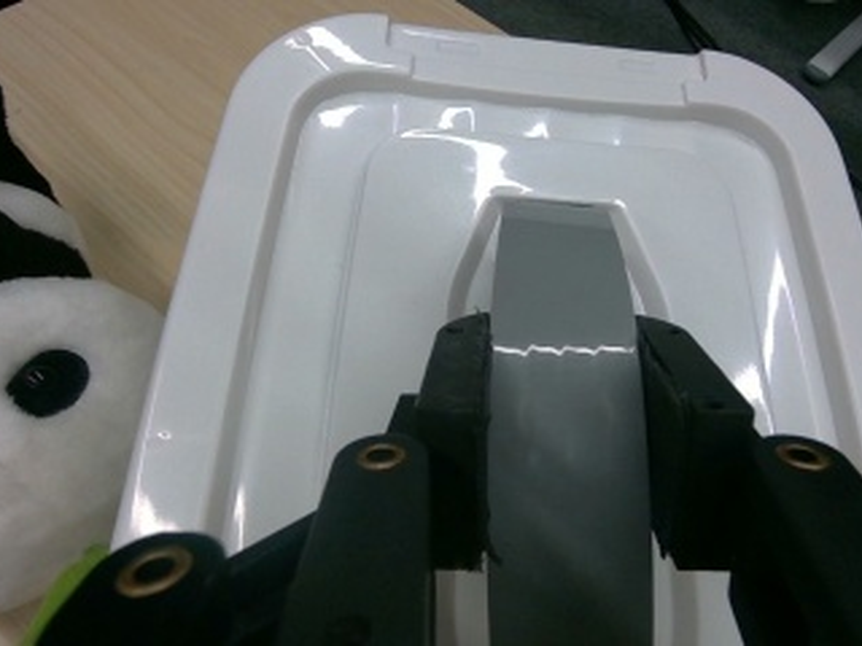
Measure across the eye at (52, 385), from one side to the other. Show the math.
Actual size ≈ 2.1 cm
Opposite edges: (28, 361), (70, 403)
Size in pixels = √((70 − 28)² + (403 − 361)²) = 59 px
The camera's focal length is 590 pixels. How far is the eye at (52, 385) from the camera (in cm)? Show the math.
Distance = focal length × actual size / size in pixels = 590 × 2.1 / 59 = 21.0 cm
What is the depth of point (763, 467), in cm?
6.9
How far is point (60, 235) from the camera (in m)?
0.26
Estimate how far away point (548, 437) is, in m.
0.09
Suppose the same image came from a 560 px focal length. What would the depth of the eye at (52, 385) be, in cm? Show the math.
Distance = focal length × actual size / size in pixels = 560 × 2.1 / 59 = 19.9 cm
